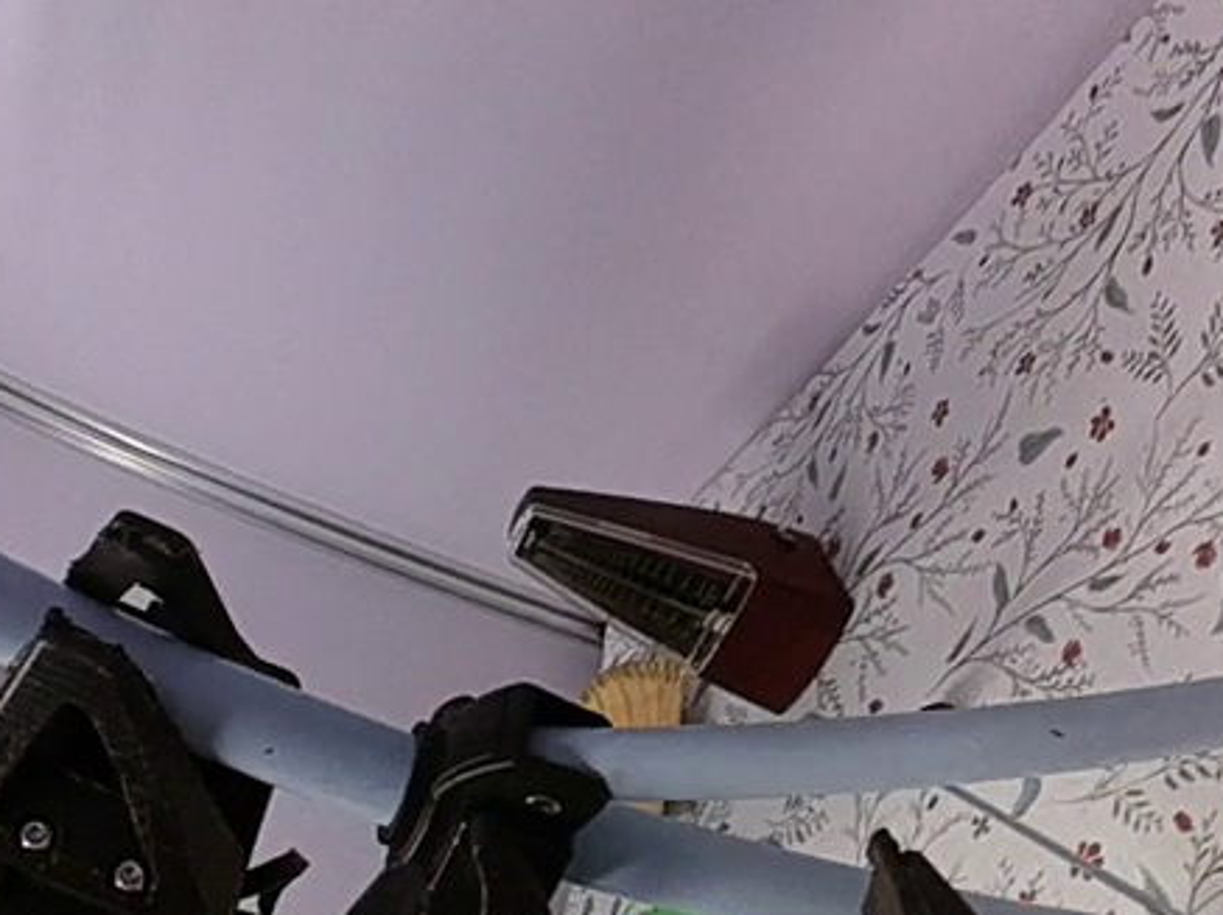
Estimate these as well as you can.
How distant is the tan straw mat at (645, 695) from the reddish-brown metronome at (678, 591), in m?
About 0.219m apart.
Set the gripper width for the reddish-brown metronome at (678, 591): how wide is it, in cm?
My estimate is 9.0cm.
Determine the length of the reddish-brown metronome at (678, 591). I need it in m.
It's 0.208m long.
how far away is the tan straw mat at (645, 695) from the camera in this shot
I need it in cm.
I'd estimate 74.4cm.
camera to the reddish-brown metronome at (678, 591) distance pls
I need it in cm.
Estimated at 56.2cm.
